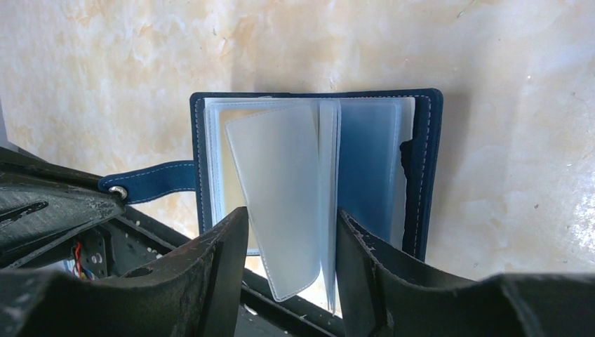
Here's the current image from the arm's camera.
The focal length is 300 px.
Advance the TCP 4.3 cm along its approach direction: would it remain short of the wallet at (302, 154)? No.
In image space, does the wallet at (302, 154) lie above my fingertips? Yes.
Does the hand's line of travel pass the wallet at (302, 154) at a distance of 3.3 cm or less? Yes.
